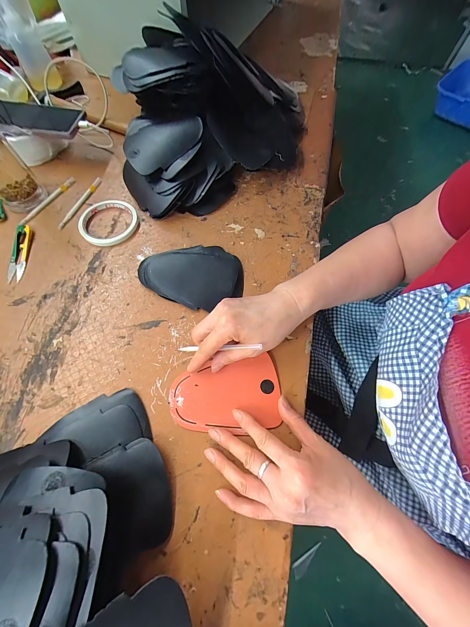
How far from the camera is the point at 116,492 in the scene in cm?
24.4

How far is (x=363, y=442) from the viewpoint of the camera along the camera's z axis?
0.331 meters

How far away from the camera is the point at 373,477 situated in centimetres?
32.5

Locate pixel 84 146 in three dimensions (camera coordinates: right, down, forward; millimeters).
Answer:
(-296, -328, 477)

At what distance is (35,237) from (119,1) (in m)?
0.559

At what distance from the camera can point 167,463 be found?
0.271 m

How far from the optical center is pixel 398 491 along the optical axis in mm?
306

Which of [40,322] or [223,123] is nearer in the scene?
[40,322]

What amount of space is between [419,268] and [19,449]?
1.727 ft

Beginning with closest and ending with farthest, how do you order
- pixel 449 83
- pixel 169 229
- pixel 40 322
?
pixel 40 322 → pixel 169 229 → pixel 449 83

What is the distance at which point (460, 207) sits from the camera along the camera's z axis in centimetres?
23.0

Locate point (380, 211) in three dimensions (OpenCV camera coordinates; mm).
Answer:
(824, -577, 1373)

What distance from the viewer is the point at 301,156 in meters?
0.478

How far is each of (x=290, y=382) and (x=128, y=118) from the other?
63.1 cm

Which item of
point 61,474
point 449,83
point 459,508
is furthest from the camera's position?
point 449,83

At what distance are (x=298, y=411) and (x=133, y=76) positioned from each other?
21.96 inches

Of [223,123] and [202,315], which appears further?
[223,123]

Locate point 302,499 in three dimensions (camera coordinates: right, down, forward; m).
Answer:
(0.061, 0.169, 0.221)

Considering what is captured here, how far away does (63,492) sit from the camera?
0.220 m

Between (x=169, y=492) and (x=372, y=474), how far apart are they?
0.868 ft

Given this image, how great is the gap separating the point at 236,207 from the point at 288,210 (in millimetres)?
92

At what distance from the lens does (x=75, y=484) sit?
0.734ft

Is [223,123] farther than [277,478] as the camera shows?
Yes
